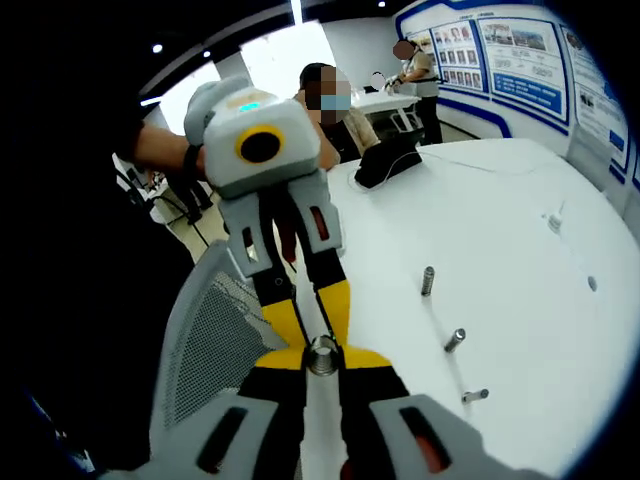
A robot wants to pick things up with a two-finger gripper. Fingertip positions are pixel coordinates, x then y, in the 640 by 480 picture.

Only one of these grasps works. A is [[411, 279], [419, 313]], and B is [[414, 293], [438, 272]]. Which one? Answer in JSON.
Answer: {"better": "B", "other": "slips"}

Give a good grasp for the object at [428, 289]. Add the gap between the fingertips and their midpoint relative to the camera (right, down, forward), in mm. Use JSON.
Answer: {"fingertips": [[423, 268], [433, 299]], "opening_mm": 55, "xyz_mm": [148, 50, 271]}

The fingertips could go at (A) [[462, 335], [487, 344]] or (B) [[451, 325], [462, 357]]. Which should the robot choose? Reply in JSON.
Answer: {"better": "B", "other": "finger_hits_object"}

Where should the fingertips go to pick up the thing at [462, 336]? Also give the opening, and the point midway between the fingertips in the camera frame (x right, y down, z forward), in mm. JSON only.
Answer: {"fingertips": [[447, 325], [461, 358]], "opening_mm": 50, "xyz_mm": [159, 115, 202]}

